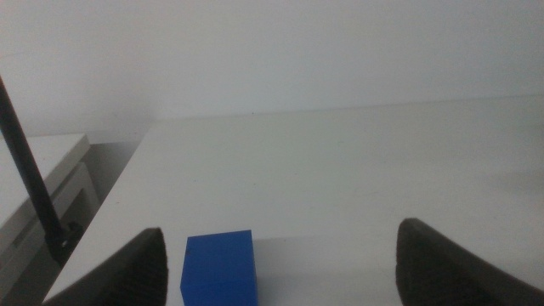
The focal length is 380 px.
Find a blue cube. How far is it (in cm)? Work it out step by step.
Position in the image: (218, 274)
Edge pixels: (183, 268), (254, 268)
Size in pixels = 254 - 183 = 71 px
True size ≈ 5.2 cm
Depth = focal length · true size / size in pixels = 380 · 5.2 / 71 = 27.8 cm
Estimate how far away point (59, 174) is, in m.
0.547
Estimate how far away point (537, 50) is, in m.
0.600
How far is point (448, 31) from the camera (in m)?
0.587
